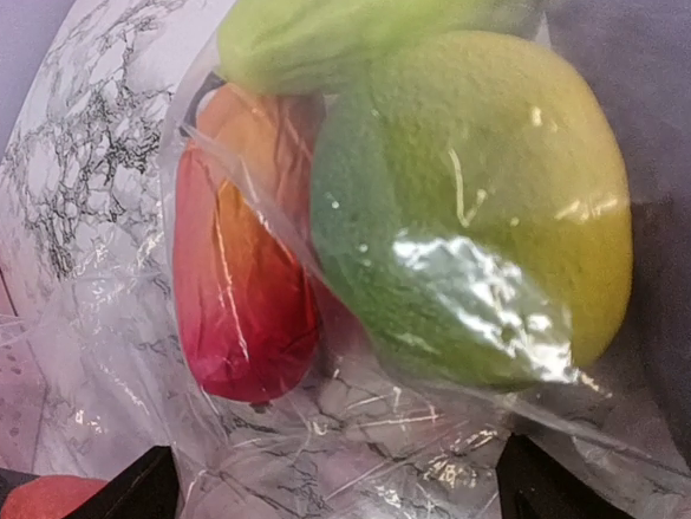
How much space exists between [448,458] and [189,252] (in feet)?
0.326

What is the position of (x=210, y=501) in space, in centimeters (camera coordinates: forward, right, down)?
(14.5, -5.6, 10.2)

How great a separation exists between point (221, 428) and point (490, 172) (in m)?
0.136

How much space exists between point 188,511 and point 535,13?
0.245m

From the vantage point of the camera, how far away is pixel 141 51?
23.9cm

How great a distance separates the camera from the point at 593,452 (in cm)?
9.0

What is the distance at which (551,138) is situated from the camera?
0.071 metres

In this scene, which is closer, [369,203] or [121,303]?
[369,203]

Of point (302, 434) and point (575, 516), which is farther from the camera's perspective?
point (302, 434)

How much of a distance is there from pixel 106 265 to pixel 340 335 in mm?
154

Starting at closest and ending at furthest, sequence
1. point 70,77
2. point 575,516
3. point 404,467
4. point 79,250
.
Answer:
point 575,516 → point 404,467 → point 79,250 → point 70,77

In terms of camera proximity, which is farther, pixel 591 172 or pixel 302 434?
pixel 302 434

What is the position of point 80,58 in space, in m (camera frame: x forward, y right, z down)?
(0.306, -0.257, -0.198)

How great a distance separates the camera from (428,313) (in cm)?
7.8

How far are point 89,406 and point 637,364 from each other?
0.851ft

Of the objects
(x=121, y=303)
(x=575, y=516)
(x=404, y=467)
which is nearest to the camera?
(x=575, y=516)

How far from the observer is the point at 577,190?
0.069m

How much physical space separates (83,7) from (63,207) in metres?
0.310

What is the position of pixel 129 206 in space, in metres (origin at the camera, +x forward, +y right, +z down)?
(0.203, -0.119, -0.030)

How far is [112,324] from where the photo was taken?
0.193m

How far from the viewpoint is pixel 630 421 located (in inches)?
3.43

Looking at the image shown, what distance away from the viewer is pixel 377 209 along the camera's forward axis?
0.261 ft

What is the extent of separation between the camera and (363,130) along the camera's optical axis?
0.082 metres
